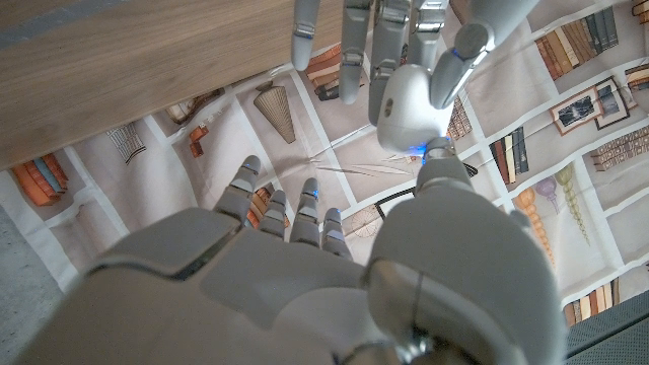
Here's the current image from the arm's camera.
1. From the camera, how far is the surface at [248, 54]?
The camera is 44.0 cm from the surface at [248, 54].
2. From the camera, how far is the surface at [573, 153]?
The camera is 55.8 cm from the surface at [573, 153].
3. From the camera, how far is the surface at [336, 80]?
The camera is 53.3 cm from the surface at [336, 80].
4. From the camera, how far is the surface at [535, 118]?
The camera is 55.1 cm from the surface at [535, 118].
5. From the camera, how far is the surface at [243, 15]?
The camera is 35.0 cm from the surface at [243, 15].
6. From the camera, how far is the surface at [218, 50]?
The camera is 39.8 cm from the surface at [218, 50].
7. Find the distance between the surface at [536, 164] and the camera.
Depth: 55.9 cm.
